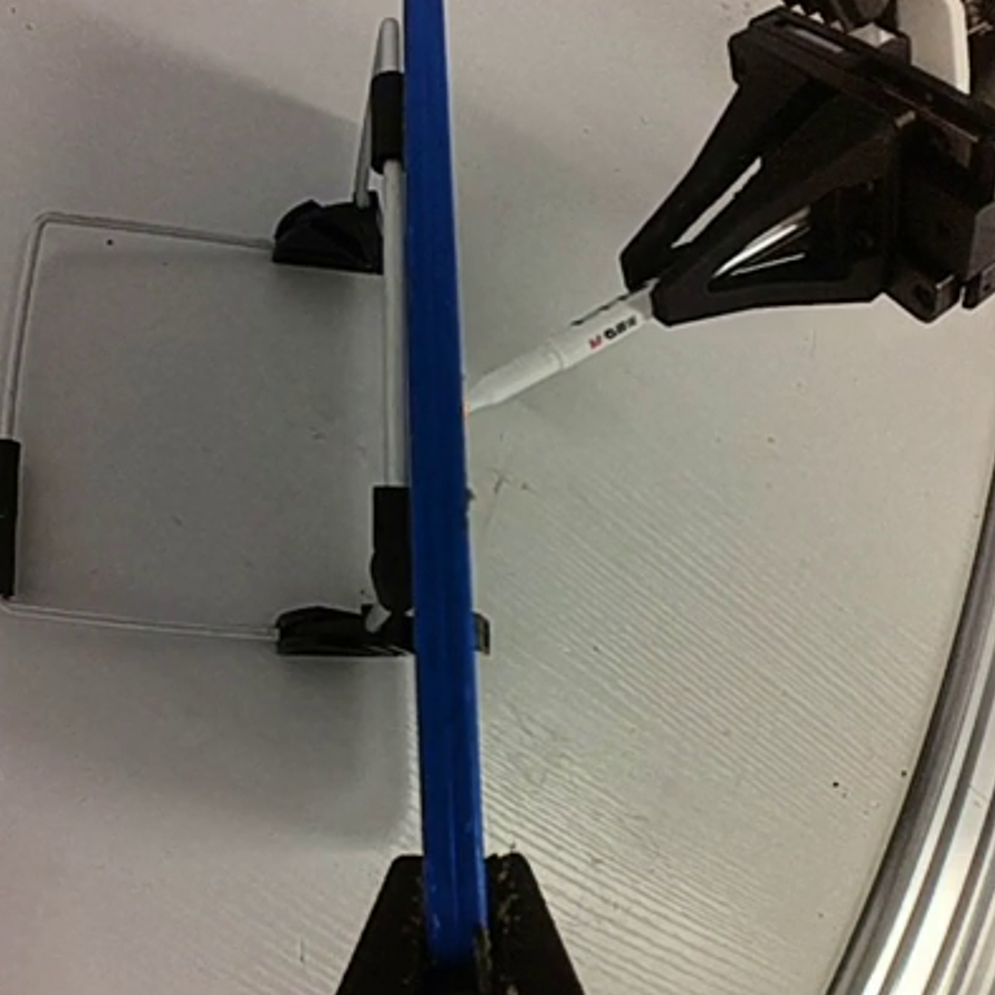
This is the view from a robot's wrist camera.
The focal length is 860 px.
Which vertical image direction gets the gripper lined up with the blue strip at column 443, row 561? Up
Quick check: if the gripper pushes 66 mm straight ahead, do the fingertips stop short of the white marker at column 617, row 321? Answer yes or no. Yes
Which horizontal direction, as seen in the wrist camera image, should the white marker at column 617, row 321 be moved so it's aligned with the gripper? Left
